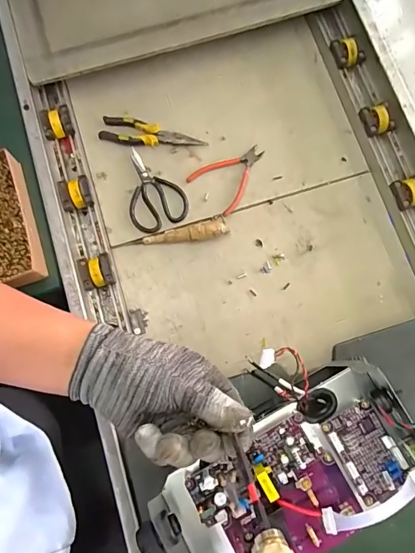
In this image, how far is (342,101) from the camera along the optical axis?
78.7cm

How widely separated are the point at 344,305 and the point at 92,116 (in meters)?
0.580

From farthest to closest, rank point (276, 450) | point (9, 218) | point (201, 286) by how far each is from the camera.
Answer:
point (201, 286)
point (9, 218)
point (276, 450)

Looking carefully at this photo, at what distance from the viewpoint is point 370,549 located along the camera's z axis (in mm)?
559

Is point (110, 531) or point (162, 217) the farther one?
point (110, 531)

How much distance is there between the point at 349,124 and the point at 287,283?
325 mm

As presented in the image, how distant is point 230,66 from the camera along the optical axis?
0.798m

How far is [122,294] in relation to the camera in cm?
70.0

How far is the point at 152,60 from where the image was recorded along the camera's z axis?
2.500 ft

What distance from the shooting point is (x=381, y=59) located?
748 mm

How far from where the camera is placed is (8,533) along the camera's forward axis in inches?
11.60

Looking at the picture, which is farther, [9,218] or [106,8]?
[106,8]

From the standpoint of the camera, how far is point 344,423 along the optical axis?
1.446ft

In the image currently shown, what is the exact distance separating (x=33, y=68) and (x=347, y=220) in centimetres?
62.2

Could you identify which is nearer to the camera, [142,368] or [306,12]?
[142,368]

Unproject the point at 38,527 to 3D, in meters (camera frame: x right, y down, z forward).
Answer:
(-0.136, 0.202, 0.333)

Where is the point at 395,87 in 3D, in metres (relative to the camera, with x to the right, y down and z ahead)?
(0.331, -0.332, 0.729)

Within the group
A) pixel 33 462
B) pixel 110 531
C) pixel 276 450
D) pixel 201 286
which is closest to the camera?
pixel 33 462

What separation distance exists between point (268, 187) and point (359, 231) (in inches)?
7.20

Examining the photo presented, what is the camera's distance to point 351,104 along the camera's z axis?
77.0cm

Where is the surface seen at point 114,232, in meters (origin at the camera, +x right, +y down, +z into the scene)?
(-0.172, -0.080, 0.761)

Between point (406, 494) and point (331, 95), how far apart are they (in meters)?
0.689

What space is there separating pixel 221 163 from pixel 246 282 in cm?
22.9
